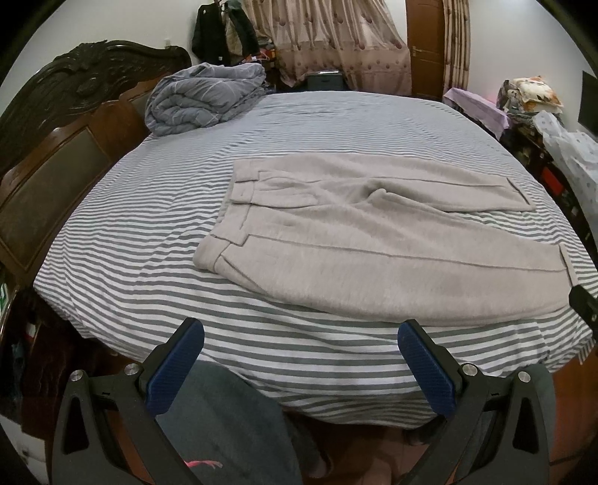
depth of point (467, 335) 9.6 in.
Depth to point (332, 224), please. 15.0 in.
What distance separates point (408, 184) from the camera? 16.4 in, roughly.
Using depth, how far is point (232, 116) from point (118, 250)? It comes to 31.4 in.
which one closer to camera, point (293, 393) or point (323, 67)? Point (293, 393), I think.
Is point (118, 250) less than 30 in from the camera? Write 1 for yes and 0 for no. 1
Between point (323, 67) and point (408, 184), how far is it? It's about 120.4 in.
